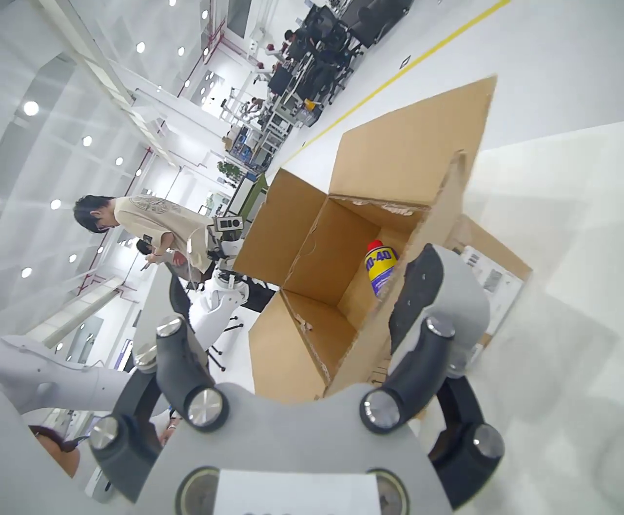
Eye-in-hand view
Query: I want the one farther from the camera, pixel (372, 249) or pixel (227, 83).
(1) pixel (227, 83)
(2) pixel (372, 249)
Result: 1
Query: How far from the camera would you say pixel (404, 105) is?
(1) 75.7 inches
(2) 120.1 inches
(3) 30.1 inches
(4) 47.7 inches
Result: 1
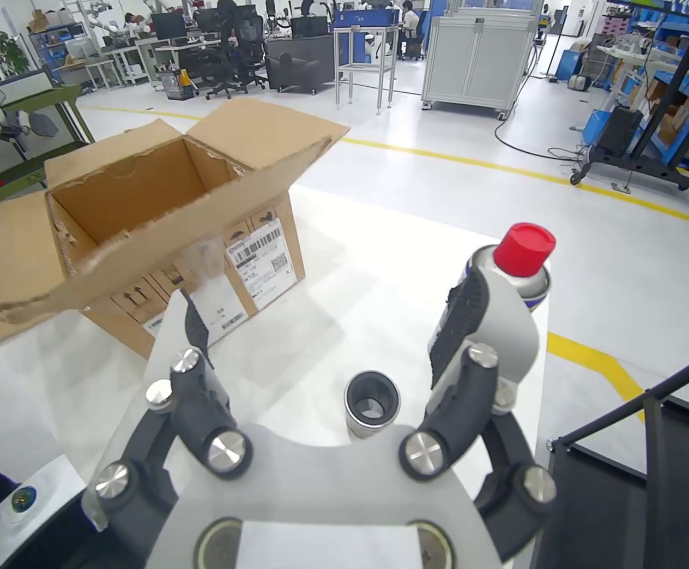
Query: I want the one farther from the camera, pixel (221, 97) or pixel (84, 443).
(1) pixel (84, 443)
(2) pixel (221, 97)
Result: 2
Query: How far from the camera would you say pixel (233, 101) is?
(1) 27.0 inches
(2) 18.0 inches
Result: 2
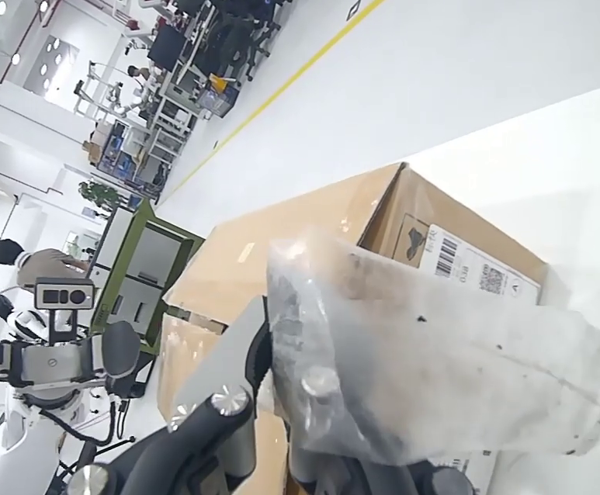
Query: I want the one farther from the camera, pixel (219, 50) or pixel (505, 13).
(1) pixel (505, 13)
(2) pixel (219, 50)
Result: 2
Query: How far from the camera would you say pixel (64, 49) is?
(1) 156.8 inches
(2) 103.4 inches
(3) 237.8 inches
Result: 3
